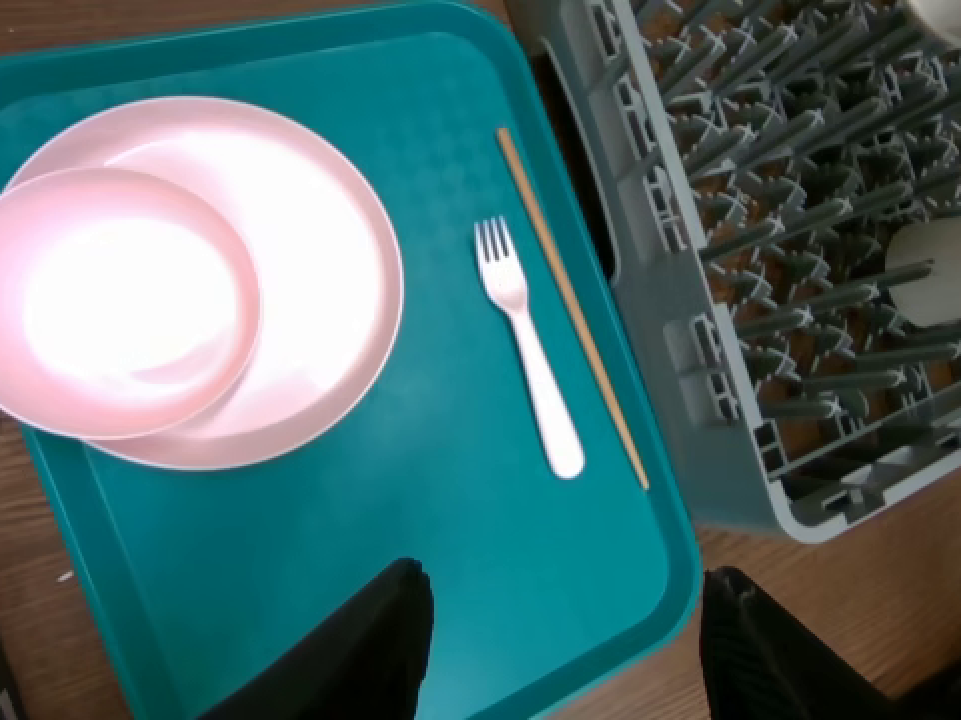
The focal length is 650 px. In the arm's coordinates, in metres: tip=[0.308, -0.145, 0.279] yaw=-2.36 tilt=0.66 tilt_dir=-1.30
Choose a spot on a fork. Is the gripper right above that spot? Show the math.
Fork: pixel (497, 257)
Going straight down, the gripper lands at: (381, 473)
Gap right in the picture ≈ 0.061 m
Gap up in the picture ≈ 0.127 m
Picture right, in the arm's axes = (cos(yaw), sin(yaw)) = (cos(-2.36), sin(-2.36)) = (-0.710, -0.704)
Picture up, in the arm's axes = (-sin(yaw), cos(yaw)) = (0.704, -0.710)
Move = gap right × picture right + gap up × picture up = 0.061 × (-0.710, -0.704) + 0.127 × (0.704, -0.710) = (0.046, -0.133) m
Target = tip + move = (0.308, -0.145) + (0.046, -0.133) = (0.354, -0.278) m
Distance to move = √(0.046² + (-0.133)²) = 0.141 m
Lined up (within 0.02 m)? 0.141 ≥ 0.02, so no
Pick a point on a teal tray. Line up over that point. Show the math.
Teal tray: pixel (221, 559)
Going straight down, the gripper lands at: (381, 473)
Gap right in the picture ≈ -0.078 m
Gap up in the picture ≈ -0.043 m
Picture right, in the arm's axes = (cos(yaw), sin(yaw)) = (cos(-2.36), sin(-2.36)) = (-0.710, -0.704)
Picture up, in the arm's axes = (-sin(yaw), cos(yaw)) = (0.704, -0.710)
Move = gap right × picture right + gap up × picture up = -0.078 × (-0.710, -0.704) + (-0.043) × (0.704, -0.710) = (0.025, 0.085) m
Target = tip + move = (0.308, -0.145) + (0.025, 0.085) = (0.333, -0.060) m
Distance to move = √(0.025² + 0.085²) = 0.089 m
Lined up already (within 0.02 m)? 0.089 ≥ 0.02, so no
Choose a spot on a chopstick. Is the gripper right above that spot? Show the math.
Chopstick: pixel (501, 133)
Going straight down, the gripper lands at: (381, 473)
Gap right in the picture ≈ 0.062 m
Gap up in the picture ≈ 0.205 m
Picture right, in the arm's axes = (cos(yaw), sin(yaw)) = (cos(-2.36), sin(-2.36)) = (-0.710, -0.704)
Picture up, in the arm's axes = (-sin(yaw), cos(yaw)) = (0.704, -0.710)
Move = gap right × picture right + gap up × picture up = 0.062 × (-0.710, -0.704) + 0.205 × (0.704, -0.710) = (0.100, -0.189) m
Target = tip + move = (0.308, -0.145) + (0.100, -0.189) = (0.408, -0.334) m
Distance to move = √(0.100² + (-0.189)²) = 0.214 m
Lined up (within 0.02 m)? 0.214 ≥ 0.02, so no
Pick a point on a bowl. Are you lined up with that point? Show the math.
Bowl: pixel (101, 289)
Going straight down, the gripper lands at: (381, 473)
Gap right in the picture ≈ -0.136 m
Gap up in the picture ≈ 0.090 m
Picture right, in the arm's axes = (cos(yaw), sin(yaw)) = (cos(-2.36), sin(-2.36)) = (-0.710, -0.704)
Picture up, in the arm's axes = (-sin(yaw), cos(yaw)) = (0.704, -0.710)
Move = gap right × picture right + gap up × picture up = -0.136 × (-0.710, -0.704) + 0.090 × (0.704, -0.710) = (0.160, 0.032) m
Target = tip + move = (0.308, -0.145) + (0.160, 0.032) = (0.468, -0.113) m
Distance to move = √(0.160² + 0.032²) = 0.163 m
Lined up (within 0.02 m)? 0.163 ≥ 0.02, so no
